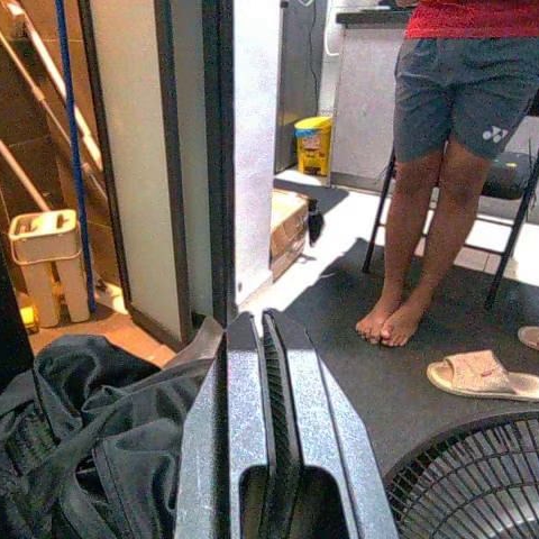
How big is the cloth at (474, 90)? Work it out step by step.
Physical size: about 26.3 cm
Opposite edges: (474, 40), (475, 154)
Size in the image = sqrt((475 - 474)^2 + (154 - 40)^2) = 114 px
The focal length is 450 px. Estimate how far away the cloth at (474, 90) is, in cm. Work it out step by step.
Depth = focal length * physical size / size in the image = 450 * 26.3 / 114 = 103.8 cm
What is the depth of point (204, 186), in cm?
111.2
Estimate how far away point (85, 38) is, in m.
1.02
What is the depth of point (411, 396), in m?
1.10
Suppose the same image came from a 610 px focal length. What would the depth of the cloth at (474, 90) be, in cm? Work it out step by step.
Depth = focal length * physical size / size in the image = 610 * 26.3 / 114 = 140.7 cm
